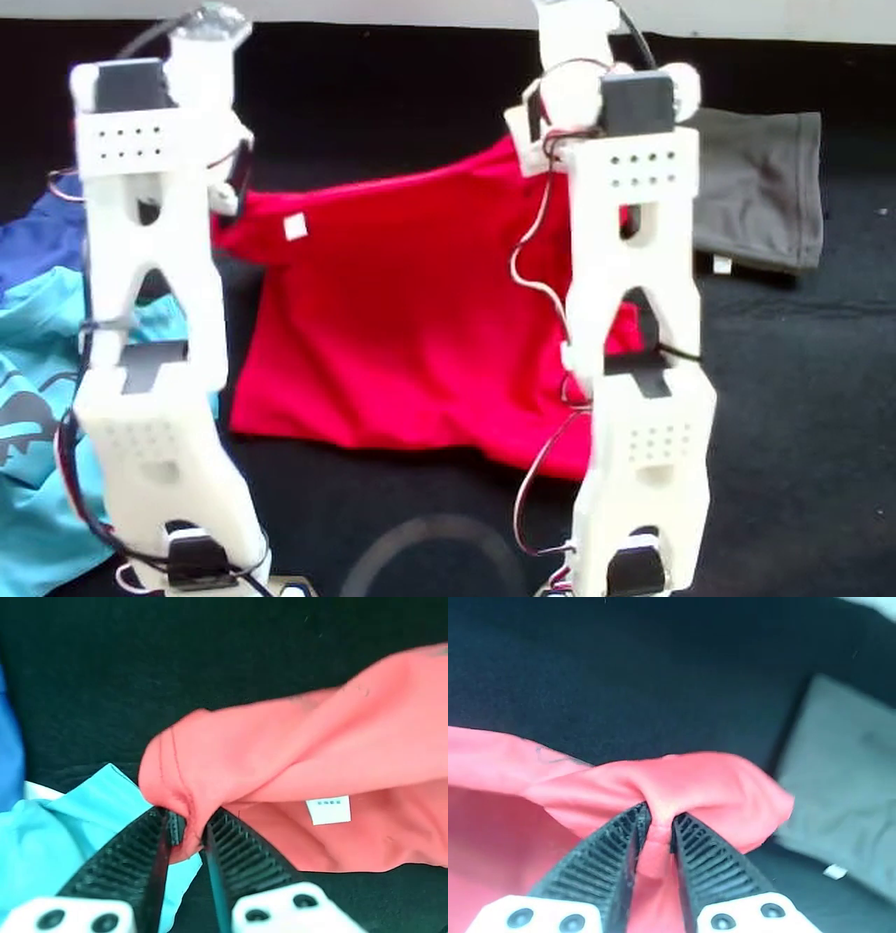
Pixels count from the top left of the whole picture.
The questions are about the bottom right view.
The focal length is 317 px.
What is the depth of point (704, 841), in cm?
10.7
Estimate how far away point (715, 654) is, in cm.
29.8
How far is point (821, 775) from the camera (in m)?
0.269
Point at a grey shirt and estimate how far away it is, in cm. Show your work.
Position in the image: (847, 786)
Edges: (834, 680), (834, 877)
Size in pixels = 877 - 680 = 197 px
True size ≈ 18.1 cm
Distance from the camera = focal length * true size / size in pixels = 317 * 18.1 / 197 = 29.1 cm
